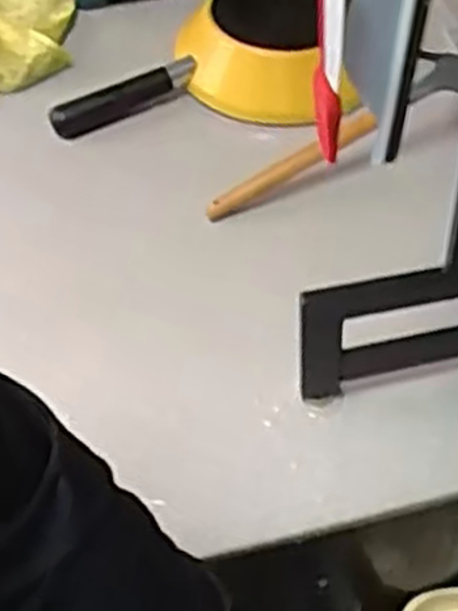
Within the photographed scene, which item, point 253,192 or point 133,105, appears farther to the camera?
point 133,105

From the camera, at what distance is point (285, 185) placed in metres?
0.851

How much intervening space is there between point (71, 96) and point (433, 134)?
0.350m

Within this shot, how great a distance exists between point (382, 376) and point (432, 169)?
9.72 inches

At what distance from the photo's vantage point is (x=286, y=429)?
0.717 m

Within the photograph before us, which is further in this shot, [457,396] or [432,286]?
[457,396]

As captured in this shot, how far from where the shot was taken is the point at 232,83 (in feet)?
3.434

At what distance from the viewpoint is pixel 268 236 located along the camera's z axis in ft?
2.757

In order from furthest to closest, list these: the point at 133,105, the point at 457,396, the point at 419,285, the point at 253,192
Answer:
the point at 133,105 → the point at 253,192 → the point at 457,396 → the point at 419,285

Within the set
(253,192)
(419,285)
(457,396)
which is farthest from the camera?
(253,192)

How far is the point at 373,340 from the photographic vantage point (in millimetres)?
687

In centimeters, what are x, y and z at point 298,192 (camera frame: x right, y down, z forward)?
(6.3, -10.3, 86.1)

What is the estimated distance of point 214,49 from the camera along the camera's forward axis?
1064 mm

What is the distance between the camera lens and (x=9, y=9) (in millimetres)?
1059

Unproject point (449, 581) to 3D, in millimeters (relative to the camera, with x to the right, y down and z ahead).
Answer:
(185, 231, 802)

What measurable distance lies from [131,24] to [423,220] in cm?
46.6

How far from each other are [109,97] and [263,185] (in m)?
0.191

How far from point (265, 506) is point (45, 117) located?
1.485 ft

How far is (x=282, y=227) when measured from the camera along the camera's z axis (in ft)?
2.761

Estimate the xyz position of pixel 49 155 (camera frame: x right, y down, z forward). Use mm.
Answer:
(-170, -144, 929)

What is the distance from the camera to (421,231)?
31.68 inches

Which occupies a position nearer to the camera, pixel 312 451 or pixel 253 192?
pixel 312 451

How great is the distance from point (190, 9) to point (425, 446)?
60.6 cm
